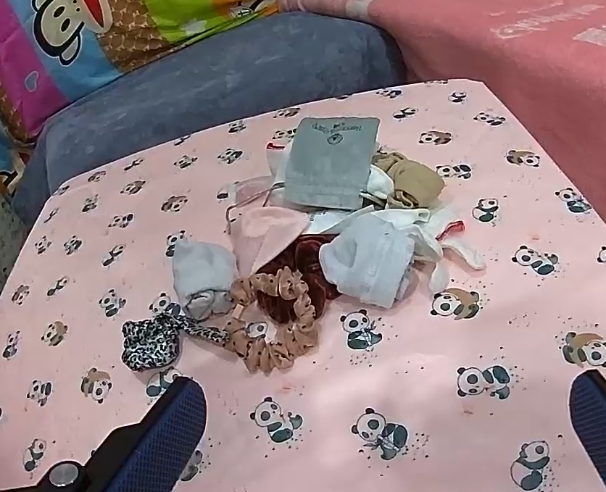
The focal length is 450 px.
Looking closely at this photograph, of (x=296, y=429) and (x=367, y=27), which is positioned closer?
(x=296, y=429)

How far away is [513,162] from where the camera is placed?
0.41 metres

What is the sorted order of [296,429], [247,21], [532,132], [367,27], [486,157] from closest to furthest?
1. [296,429]
2. [486,157]
3. [532,132]
4. [367,27]
5. [247,21]

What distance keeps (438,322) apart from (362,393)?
76 mm

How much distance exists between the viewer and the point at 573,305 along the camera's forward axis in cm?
27.6

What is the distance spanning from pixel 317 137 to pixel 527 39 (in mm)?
382

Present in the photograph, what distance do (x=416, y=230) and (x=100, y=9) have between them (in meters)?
0.91

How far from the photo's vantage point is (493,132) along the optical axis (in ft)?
1.48

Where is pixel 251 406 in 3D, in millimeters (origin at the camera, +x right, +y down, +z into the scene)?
(-38, 110, 294)

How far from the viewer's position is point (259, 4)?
41.65 inches

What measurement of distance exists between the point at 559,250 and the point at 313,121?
0.816 ft

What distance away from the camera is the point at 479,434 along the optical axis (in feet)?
0.78

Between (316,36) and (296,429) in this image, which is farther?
(316,36)

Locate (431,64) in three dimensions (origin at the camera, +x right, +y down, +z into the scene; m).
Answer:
(0.219, -0.328, 0.728)

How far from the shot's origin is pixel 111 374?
34.6cm

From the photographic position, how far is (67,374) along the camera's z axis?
1.175 feet

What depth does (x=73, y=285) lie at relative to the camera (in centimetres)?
44.6

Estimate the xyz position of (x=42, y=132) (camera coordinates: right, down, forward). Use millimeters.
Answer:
(-625, -257, 899)

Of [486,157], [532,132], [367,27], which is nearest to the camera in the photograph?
[486,157]

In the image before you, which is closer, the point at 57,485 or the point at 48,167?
the point at 57,485

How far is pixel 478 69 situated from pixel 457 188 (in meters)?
0.34

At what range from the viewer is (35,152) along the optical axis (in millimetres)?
898

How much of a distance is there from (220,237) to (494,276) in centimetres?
25.4
